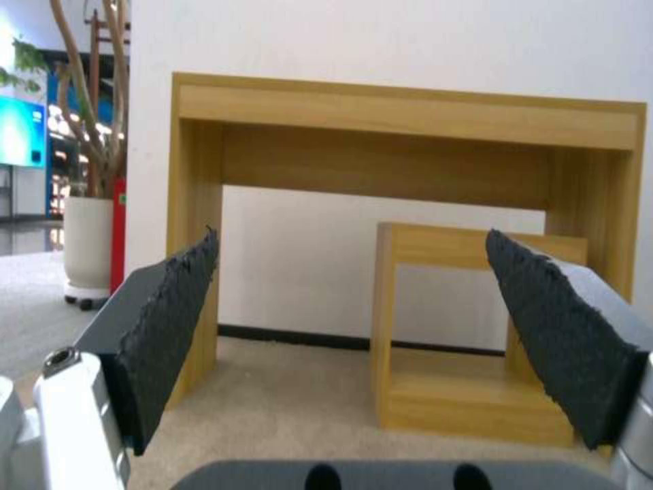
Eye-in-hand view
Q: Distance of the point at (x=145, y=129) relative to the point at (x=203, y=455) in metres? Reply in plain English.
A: Taking depth into account, the point at (x=203, y=455) and the point at (x=145, y=129) are 1.21 m apart.
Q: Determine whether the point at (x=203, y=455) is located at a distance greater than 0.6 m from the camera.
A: Yep
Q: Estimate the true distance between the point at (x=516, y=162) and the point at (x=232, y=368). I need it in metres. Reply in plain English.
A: The straight-line distance between the point at (x=516, y=162) and the point at (x=232, y=368) is 1.19 m.
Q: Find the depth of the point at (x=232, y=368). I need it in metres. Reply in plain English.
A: The point at (x=232, y=368) is at a depth of 1.24 m.
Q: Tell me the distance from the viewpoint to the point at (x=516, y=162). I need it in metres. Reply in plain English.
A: From the lens, the point at (x=516, y=162) is about 1.20 m away.
